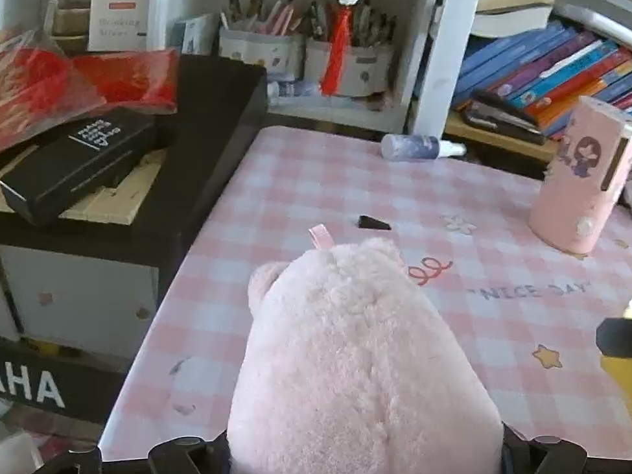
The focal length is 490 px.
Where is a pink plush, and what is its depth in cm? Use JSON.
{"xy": [366, 428], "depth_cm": 10.0}
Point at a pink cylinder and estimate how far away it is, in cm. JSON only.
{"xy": [582, 185], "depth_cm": 46.6}
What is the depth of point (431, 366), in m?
0.11
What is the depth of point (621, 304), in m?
0.46
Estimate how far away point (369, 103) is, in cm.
74.9
